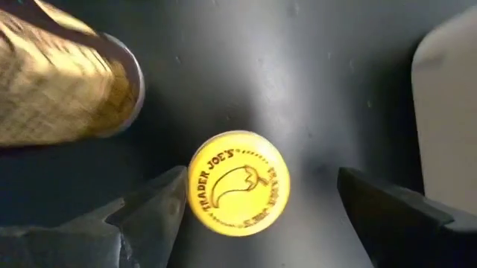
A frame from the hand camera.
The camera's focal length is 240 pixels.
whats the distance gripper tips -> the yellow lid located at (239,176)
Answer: Close to 1.2 centimeters.
